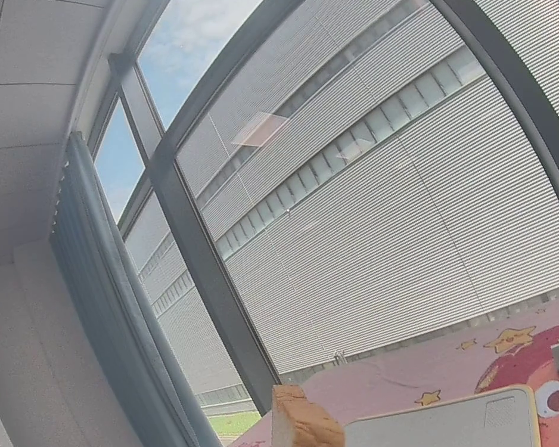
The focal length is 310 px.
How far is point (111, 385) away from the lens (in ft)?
7.093

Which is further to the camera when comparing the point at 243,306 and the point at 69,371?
the point at 69,371

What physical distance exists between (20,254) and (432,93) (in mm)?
3426

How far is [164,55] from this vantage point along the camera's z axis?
160.3 cm

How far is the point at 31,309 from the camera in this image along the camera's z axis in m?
2.350

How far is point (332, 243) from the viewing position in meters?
1.098

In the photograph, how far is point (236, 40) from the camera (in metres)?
1.171

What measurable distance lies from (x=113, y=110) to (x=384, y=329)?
2013 mm

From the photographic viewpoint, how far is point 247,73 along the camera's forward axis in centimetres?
124.1

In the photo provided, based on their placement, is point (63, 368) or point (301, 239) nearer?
point (301, 239)

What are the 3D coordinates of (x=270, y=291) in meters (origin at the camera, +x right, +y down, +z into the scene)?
(-0.040, 0.291, 1.320)

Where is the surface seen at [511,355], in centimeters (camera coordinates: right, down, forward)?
(29.0, 15.0, 30.1)

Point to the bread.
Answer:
[308, 441]

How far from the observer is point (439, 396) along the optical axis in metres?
0.300

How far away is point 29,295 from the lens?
240.2 cm

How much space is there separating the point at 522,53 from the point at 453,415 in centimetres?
88.8

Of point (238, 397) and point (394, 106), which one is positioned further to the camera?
point (238, 397)

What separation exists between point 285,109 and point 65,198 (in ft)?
6.127
